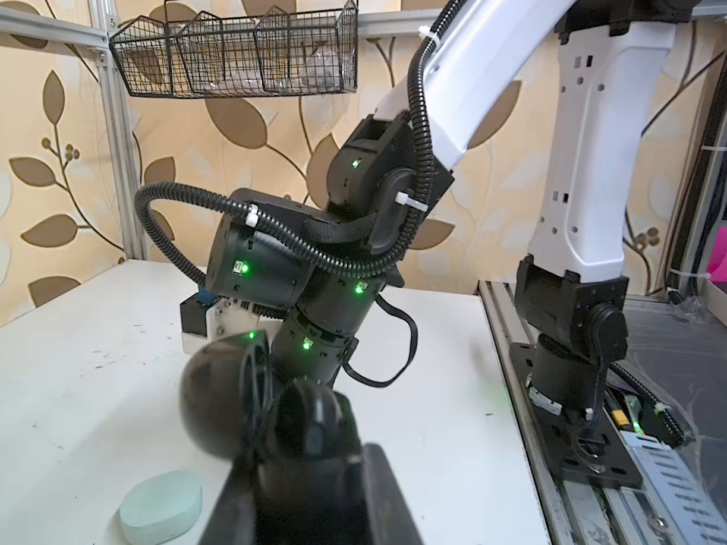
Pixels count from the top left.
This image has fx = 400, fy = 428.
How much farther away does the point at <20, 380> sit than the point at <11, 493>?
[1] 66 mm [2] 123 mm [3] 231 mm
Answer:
[2]
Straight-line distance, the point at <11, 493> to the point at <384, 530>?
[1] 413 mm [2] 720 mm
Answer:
[1]
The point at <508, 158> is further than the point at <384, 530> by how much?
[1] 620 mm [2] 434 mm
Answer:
[1]
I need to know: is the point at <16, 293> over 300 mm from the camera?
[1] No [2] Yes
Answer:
[2]
